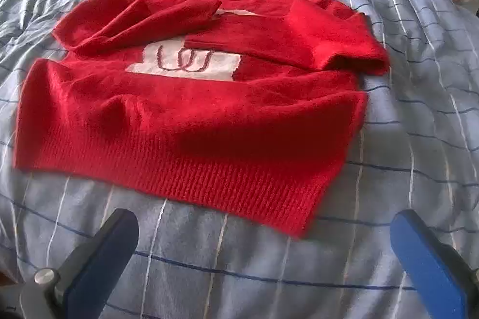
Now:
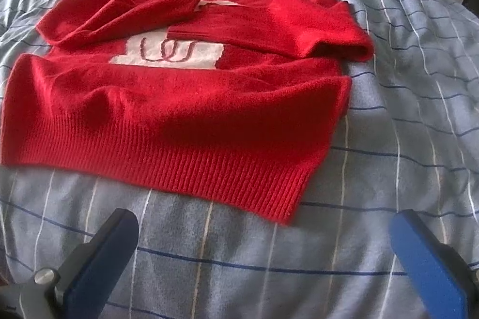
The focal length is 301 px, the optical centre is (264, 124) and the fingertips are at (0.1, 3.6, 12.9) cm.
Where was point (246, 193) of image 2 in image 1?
[261, 206]
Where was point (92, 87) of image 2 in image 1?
[108, 95]
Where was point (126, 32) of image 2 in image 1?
[143, 39]
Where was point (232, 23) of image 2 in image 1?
[250, 34]
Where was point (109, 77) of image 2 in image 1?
[126, 85]
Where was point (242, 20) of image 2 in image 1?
[260, 30]
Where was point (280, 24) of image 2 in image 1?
[296, 35]
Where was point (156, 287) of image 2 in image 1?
[167, 296]
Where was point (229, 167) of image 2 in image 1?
[245, 180]
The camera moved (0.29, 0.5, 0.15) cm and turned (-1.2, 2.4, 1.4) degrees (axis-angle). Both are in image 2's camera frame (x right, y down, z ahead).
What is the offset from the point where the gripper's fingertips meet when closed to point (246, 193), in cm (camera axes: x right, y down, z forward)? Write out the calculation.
Same point in image 1: (261, 206)
Lens distortion: small
Without the rotation = (261, 206) rotated by (1.2, -2.4, -1.4) degrees = (250, 200)
Parallax in y = 200 - 193 = 7 px, too small to triangulate
Depth: about 20.0 cm
Right of the camera = (x - centre x) * depth / focal length = (246 - 264) * 20.0 / 301 = -1.2 cm
Down from the camera = (y - centre y) * depth / focal length = (193 - 124) * 20.0 / 301 = 4.6 cm
Offset = (right, down, depth) - fingertips = (-1.2, 4.6, 20.0) - (0.1, 3.6, 12.9) = (-1.3, 1.0, 7.1) cm
Between the fingers? no
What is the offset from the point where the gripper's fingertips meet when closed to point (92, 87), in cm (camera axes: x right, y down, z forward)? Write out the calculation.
Same point in image 1: (108, 95)
Lens distortion: too large to triangulate
Depth: about 23.0 cm
Right of the camera: about -15.0 cm
Down from the camera: about -3.2 cm
Offset = (right, down, depth) - fingertips = (-15.0, -3.2, 23.0) - (0.1, 3.6, 12.9) = (-15.1, -6.8, 10.1) cm
Between the fingers? no
